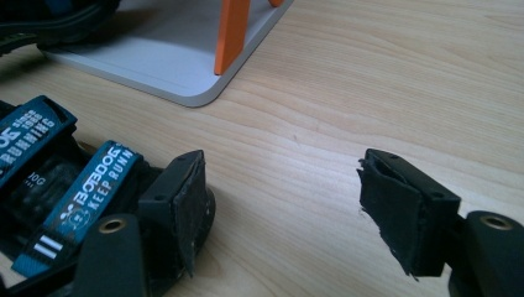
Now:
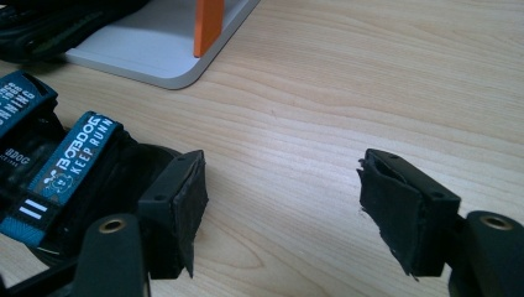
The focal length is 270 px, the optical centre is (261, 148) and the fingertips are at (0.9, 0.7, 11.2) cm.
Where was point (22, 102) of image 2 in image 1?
[42, 131]
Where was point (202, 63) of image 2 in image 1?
[222, 81]
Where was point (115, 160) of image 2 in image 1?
[134, 193]
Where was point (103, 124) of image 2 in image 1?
[123, 156]
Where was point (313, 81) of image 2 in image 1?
[338, 105]
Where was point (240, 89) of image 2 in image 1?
[261, 110]
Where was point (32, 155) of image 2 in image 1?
[48, 176]
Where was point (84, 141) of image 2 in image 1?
[103, 174]
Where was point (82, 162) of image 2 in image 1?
[100, 197]
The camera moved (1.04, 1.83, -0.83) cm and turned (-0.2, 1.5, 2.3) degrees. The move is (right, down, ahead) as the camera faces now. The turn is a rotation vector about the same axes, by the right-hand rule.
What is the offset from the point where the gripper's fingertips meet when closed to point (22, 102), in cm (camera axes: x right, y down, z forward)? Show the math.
Same point in image 1: (42, 131)
Lens distortion: small
Without the rotation = (42, 131) rotated by (0.2, -1.5, -2.3) degrees = (29, 139)
Parallax in y = 139 - 102 = 37 px
Pixels from centre = 139 - 148 = -9 px
Depth = (focal length · move down - pixels from centre · move ahead) / parallax = (270 · 1.83 - (-9) · (-0.83)) / 37 = (494.1 - 7.47) / 37 = 486.63 / 37 = 13.2 cm
Right of the camera = (x - centre x) · depth / focal length = (22 - 261) · 13.2 / 270 = -11.7 cm
Down from the camera = (y - centre y) · depth / focal length = (102 - 148) · 13.2 / 270 = -2.2 cm
From the fingertips = (right, down, depth) - fingertips = (-11.7, -2.2, 13.2) - (0.9, 0.7, 11.2) = (-12.6, -2.9, 2.0) cm
Between the fingers? no
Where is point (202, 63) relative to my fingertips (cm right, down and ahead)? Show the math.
Same point in image 1: (222, 81)
Lens distortion: small
Without the rotation = (222, 81) rotated by (0.2, -1.5, -2.3) degrees = (212, 81)
Parallax in y = 81 - 63 = 18 px
Pixels from centre = 81 - 148 = -67 px
Depth = (focal length · move down - pixels from centre · move ahead) / parallax = (270 · 1.83 - (-67) · (-0.83)) / 18 = (494.1 - 55.61) / 18 = 438.49 / 18 = 24.4 cm
Right of the camera = (x - centre x) · depth / focal length = (202 - 261) · 24.4 / 270 = -5.3 cm
Down from the camera = (y - centre y) · depth / focal length = (63 - 148) · 24.4 / 270 = -7.7 cm
From the fingertips = (right, down, depth) - fingertips = (-5.3, -7.7, 24.4) - (0.9, 0.7, 11.2) = (-6.2, -8.4, 13.2) cm
Between the fingers? no
